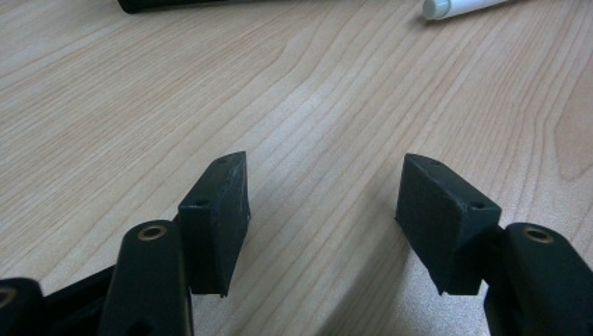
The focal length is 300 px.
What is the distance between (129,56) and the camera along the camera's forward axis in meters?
0.145

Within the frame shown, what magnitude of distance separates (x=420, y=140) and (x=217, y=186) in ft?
0.284

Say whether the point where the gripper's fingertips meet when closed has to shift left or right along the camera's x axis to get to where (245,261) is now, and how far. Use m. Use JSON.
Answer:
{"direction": "left", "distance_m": 0.026}

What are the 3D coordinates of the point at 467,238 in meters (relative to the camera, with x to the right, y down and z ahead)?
(0.037, 0.015, 0.066)

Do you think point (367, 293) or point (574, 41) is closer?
point (367, 293)

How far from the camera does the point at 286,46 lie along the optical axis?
14.9 centimetres

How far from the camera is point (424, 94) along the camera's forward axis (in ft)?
0.442

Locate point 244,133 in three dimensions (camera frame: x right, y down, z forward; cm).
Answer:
(-2.1, -1.4, 12.4)

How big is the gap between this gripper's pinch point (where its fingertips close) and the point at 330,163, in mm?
11

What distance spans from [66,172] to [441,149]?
0.146m

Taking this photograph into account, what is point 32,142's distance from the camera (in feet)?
0.397

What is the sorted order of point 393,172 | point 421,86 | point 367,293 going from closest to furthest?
point 367,293 < point 393,172 < point 421,86

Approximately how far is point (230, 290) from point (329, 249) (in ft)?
0.112

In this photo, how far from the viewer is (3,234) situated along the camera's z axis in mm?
103

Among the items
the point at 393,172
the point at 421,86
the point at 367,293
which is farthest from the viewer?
the point at 421,86

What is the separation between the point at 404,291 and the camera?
9.5 cm

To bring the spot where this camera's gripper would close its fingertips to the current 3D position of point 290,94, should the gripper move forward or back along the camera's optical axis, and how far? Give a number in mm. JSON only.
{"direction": "forward", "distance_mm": 21}

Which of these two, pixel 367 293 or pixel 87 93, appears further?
pixel 87 93

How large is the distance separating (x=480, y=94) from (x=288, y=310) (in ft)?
0.399

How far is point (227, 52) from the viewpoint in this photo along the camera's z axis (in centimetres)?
14.7

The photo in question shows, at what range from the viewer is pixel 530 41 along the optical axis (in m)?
0.153

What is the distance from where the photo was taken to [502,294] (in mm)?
61

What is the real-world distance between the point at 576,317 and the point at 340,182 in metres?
0.074

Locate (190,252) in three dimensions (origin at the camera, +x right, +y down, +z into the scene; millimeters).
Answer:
(-24, 19, 67)

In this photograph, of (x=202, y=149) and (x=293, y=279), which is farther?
(x=202, y=149)

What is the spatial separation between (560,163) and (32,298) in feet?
0.539

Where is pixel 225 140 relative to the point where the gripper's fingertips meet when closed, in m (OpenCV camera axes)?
(-0.038, -0.019, 0.008)
